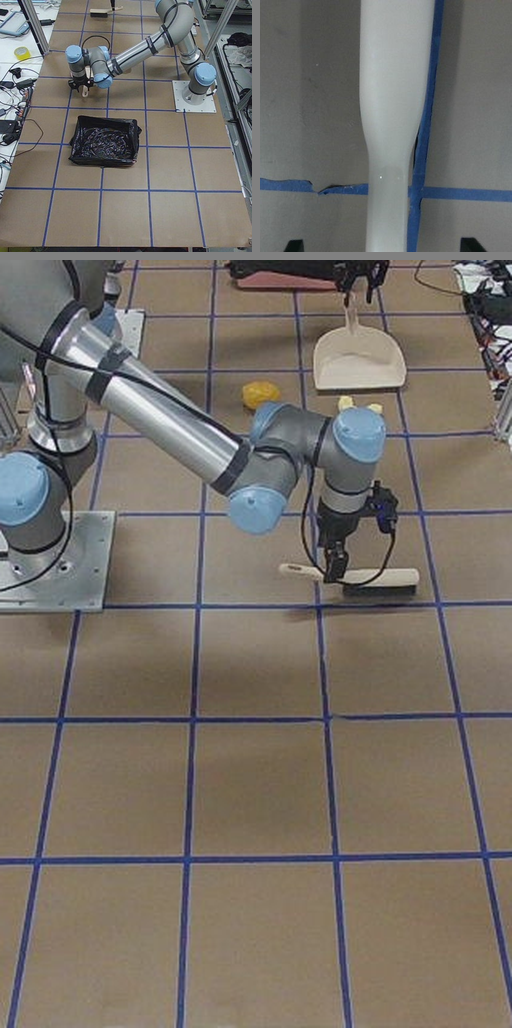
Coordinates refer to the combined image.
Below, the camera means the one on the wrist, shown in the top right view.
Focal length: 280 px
The lateral and vertical move bringing the gripper in line with the brush handle at pixel (392, 121) is 0.6 cm right and 7.2 cm up.
Looking down the gripper's axis, the fingertips are behind the brush handle at pixel (392, 121) by 0.5 cm.
